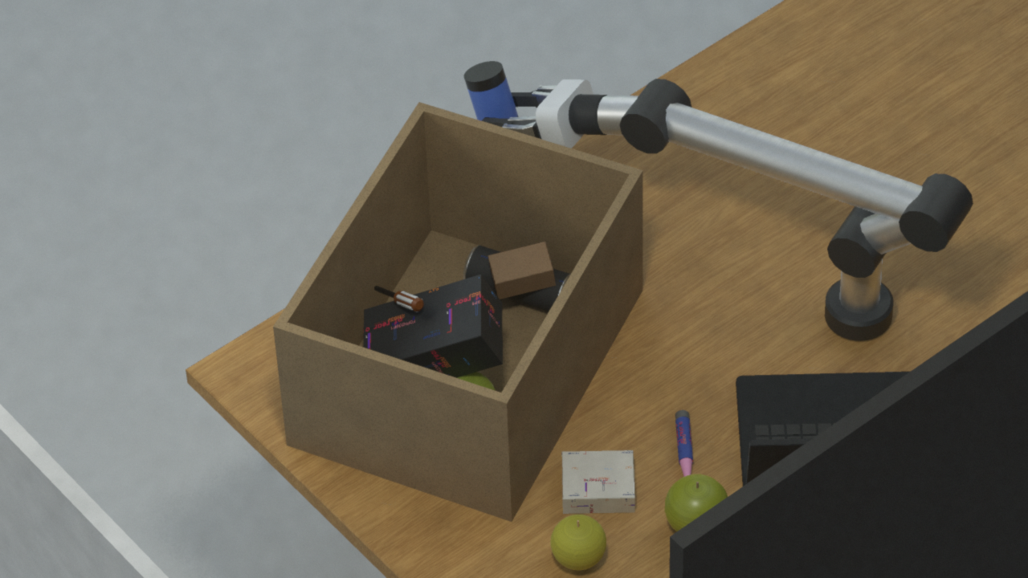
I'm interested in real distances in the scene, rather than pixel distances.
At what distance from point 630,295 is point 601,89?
125.6 centimetres

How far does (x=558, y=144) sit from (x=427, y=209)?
0.247 meters

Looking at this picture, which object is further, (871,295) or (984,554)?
(871,295)

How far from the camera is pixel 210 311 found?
17.820 ft

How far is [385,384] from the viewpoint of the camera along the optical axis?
422.6cm

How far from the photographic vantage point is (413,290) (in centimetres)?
456.1

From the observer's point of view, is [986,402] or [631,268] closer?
[986,402]

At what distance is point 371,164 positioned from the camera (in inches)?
221.53

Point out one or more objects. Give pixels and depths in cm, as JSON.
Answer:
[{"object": "screwdriver", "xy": [403, 299], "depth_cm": 435.3}]

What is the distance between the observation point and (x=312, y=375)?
427.4cm

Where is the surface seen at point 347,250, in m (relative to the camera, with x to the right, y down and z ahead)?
(-0.200, -0.047, 4.360)

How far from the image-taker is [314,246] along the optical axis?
551.4cm

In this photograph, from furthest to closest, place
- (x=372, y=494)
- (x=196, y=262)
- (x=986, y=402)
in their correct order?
(x=196, y=262), (x=372, y=494), (x=986, y=402)

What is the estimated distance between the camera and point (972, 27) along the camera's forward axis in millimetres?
4853

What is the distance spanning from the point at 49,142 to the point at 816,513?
7.421ft

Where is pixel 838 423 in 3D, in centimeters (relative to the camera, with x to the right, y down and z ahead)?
(32.9, 13.6, 367.4)

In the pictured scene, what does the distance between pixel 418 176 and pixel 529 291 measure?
0.662 ft

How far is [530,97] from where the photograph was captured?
4608 mm
